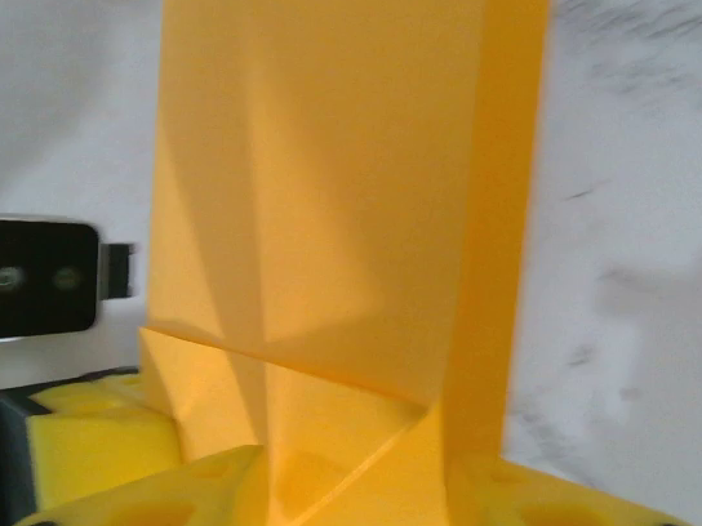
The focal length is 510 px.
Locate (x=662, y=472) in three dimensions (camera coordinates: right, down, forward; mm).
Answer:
(114, 76, 180)

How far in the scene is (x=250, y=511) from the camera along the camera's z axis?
80 mm

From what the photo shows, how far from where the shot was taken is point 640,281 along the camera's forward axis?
0.20m

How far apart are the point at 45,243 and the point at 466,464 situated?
0.17 meters

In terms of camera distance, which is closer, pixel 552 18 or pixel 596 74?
pixel 596 74

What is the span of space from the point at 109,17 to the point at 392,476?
676mm

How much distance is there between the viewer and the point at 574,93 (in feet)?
0.76

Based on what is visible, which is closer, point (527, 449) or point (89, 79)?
point (527, 449)

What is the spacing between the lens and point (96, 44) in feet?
1.97

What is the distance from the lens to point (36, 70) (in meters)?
0.58

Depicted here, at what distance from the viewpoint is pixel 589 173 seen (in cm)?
22.2

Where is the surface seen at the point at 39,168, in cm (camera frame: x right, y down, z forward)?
(-36.4, -11.1, 59.5)

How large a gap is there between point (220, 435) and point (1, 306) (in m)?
0.11

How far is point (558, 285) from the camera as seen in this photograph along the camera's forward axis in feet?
0.77

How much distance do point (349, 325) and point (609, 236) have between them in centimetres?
15.9

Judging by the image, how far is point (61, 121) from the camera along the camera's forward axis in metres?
0.60

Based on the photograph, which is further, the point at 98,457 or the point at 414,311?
the point at 98,457
